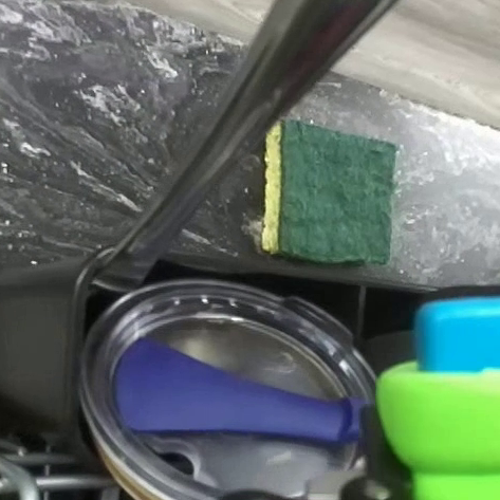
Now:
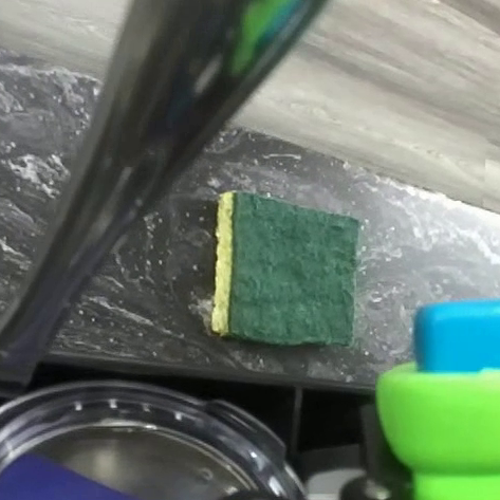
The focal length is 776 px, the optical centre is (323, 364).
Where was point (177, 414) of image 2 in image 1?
[258, 309]
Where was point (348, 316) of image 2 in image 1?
[385, 236]
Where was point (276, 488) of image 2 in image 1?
[346, 370]
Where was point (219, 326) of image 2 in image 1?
[269, 244]
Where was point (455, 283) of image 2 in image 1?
[483, 206]
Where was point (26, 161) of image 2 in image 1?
[96, 91]
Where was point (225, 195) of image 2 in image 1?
[273, 121]
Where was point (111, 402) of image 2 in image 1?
[203, 298]
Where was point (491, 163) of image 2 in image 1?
out of view
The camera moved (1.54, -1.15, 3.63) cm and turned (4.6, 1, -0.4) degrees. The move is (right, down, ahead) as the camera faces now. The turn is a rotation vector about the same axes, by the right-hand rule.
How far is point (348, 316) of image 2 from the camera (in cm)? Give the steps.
In image 1: (385, 236)
Lens distortion: small
Corrected for the turn = (385, 236) rotated by (-4.6, -1, 0.4) degrees = (372, 300)
Shift in x = 372 - 348 = 24 px
Pixels from centre = 372 - 323 = 49 px
Depth = (focal length * move right - pixels from centre * move ahead) / shift = (776 * 1.54 - 49 * 3.63) / 24 = (1195.04 - 177.87) / 24 = 1017.17 / 24 = 42.4 cm
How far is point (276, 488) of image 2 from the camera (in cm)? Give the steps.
In image 1: (346, 370)
Lens distortion: small
Corrected for the turn = (346, 370) rotated by (-4.6, -1, 0.4) degrees = (332, 433)
Shift in x = 332 - 276 = 56 px
Pixels from centre = 332 - 323 = 9 px
Depth = (focal length * move right - pixels from centre * move ahead) / shift = (776 * 1.54 - 9 * 3.63) / 56 = (1195.04 - 32.67) / 56 = 1162.37 / 56 = 20.8 cm
